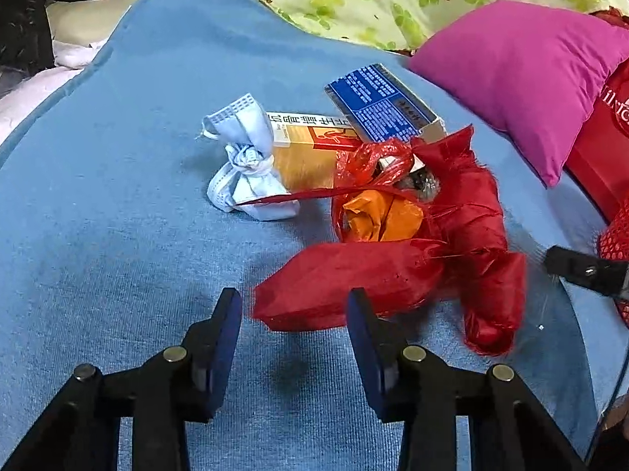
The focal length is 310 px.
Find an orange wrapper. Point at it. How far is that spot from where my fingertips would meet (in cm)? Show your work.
Where the fingertips would meet: pixel (290, 297), depth ≈ 13.1 cm
Orange wrapper: pixel (380, 219), depth ≈ 13.8 cm
Forward = object depth - fingertip depth = 13.8 - 13.1 = 0.7 cm
Right of the fingertips ≈ 4.2 cm
Down from the fingertips ≈ -3.4 cm
Total distance = sqrt(forward^2 + right^2 + down^2) = sqrt(0.7^2 + 4.2^2 + (-3.4)^2) = 5.4 cm
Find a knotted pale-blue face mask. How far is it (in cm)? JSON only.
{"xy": [247, 169], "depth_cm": 18.0}
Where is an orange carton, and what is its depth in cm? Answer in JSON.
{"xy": [307, 149], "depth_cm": 20.3}
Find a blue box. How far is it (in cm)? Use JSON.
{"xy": [385, 107], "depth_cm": 20.2}
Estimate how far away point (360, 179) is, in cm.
16.0
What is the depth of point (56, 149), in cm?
21.9
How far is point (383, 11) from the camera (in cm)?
71.4
